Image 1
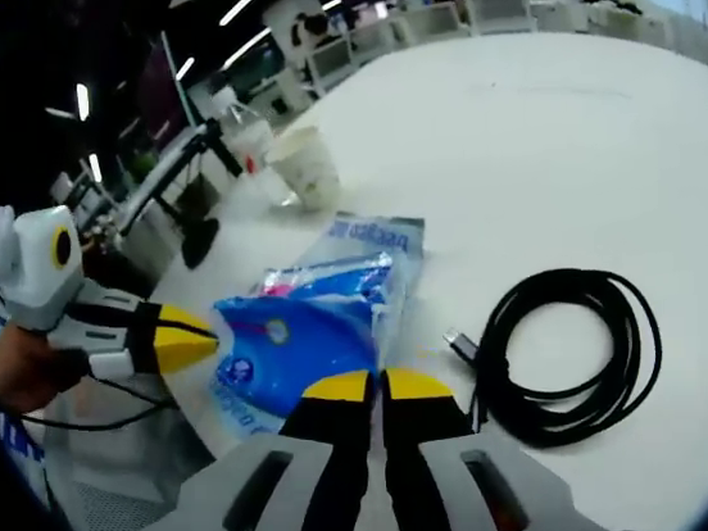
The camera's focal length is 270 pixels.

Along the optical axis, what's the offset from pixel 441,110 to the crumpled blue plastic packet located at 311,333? -7.2 inches
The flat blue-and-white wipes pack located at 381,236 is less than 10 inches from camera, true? yes
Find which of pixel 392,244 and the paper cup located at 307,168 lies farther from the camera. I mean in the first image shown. the paper cup located at 307,168
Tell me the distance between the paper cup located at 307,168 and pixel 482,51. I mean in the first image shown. 24.8 inches
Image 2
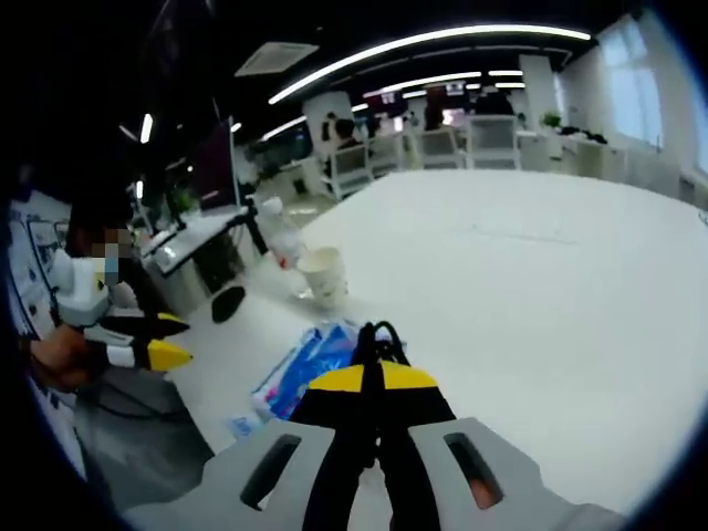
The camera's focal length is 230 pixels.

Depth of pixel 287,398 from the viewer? 7.7 inches
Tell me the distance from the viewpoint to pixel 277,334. 13.4 inches
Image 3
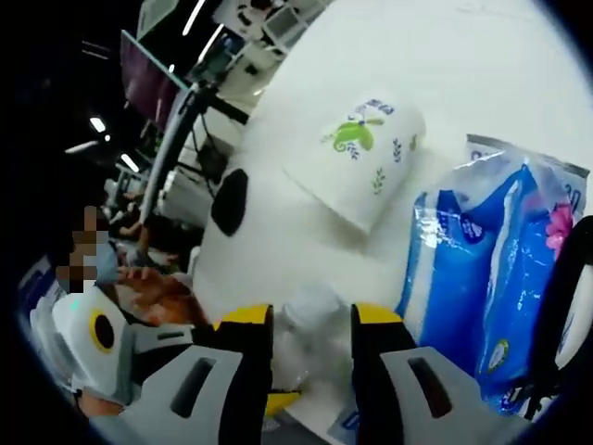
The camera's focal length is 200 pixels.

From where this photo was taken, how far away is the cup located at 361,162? 3.6 inches
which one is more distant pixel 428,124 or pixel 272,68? pixel 272,68
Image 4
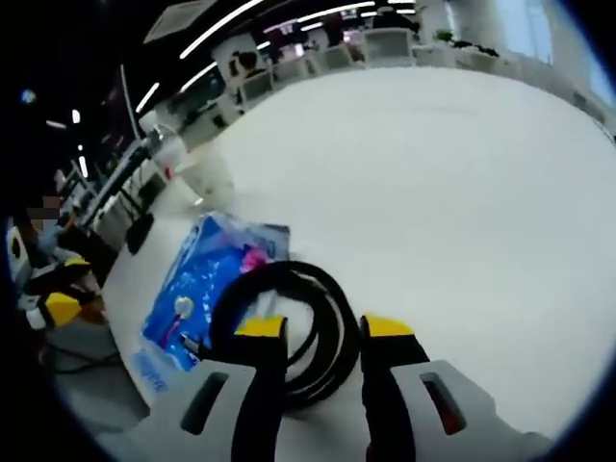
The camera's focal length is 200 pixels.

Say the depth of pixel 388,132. 10.5 inches
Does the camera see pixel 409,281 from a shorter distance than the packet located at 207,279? yes
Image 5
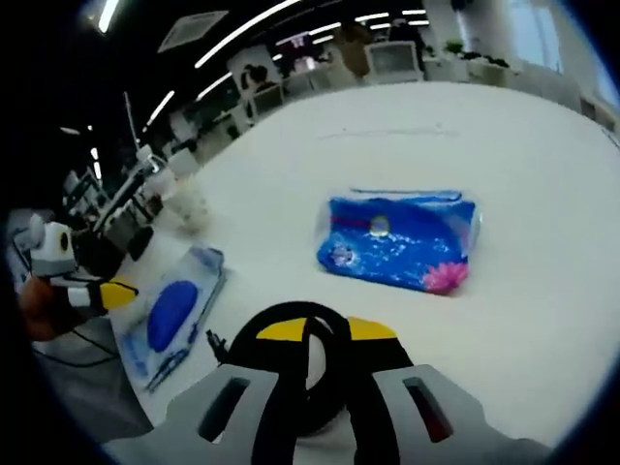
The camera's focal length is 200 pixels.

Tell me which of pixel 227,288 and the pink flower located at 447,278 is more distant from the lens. pixel 227,288
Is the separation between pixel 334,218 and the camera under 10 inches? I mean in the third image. yes
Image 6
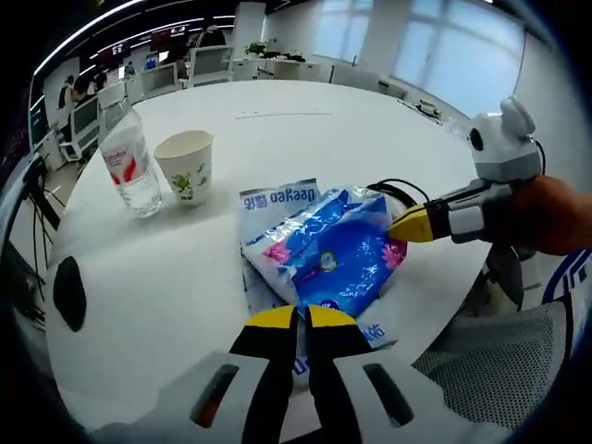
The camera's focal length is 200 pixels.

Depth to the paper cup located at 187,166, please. 7.1 inches
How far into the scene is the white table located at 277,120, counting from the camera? 17.5 inches
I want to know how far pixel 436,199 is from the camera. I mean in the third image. 3.3 inches
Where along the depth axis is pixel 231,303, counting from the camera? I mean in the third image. 8.9 inches
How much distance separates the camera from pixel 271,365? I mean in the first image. 6.7 inches
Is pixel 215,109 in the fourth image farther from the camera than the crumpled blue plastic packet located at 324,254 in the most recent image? yes
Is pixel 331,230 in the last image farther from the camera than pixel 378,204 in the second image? no
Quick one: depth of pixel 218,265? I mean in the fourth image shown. 6.4 inches
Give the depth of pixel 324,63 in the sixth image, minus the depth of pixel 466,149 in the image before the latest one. 107.3 inches
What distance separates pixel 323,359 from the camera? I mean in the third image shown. 4.8 inches
